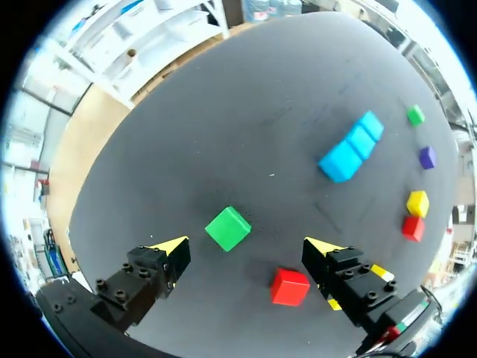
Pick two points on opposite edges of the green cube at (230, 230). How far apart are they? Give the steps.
Actual size ≈ 3.1 cm
Edge pixels: (217, 216), (240, 241)
Size in the image = √((240 − 217)² + (241 − 216)²) = 34 px
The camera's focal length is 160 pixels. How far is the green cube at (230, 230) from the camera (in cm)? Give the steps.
Depth = focal length × actual size ÷ size in the image = 160 × 3.1 ÷ 34 = 14.6 cm
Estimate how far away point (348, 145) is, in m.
0.136
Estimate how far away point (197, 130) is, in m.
0.179
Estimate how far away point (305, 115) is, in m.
0.172
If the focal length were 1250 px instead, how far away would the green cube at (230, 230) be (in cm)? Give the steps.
Depth = focal length × actual size ÷ size in the image = 1250 × 3.1 ÷ 34 = 114.0 cm
